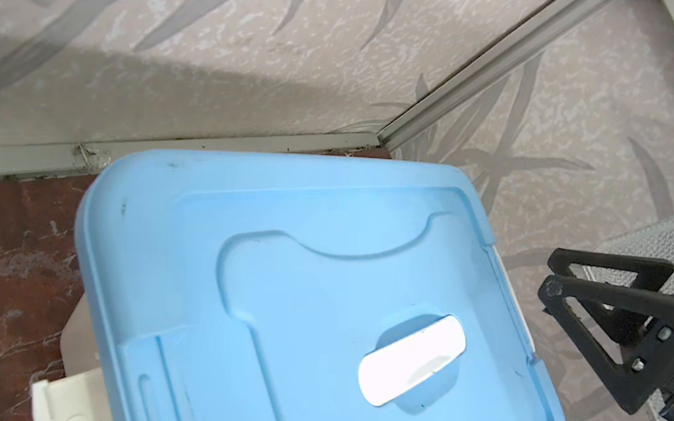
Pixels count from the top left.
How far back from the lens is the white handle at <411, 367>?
About 23.8 cm.
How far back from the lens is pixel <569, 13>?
About 57.0 cm.
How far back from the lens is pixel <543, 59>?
About 61.4 cm.
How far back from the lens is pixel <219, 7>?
About 31.8 cm.
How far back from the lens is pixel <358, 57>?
About 48.8 cm.
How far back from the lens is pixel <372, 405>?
About 20.7 cm.
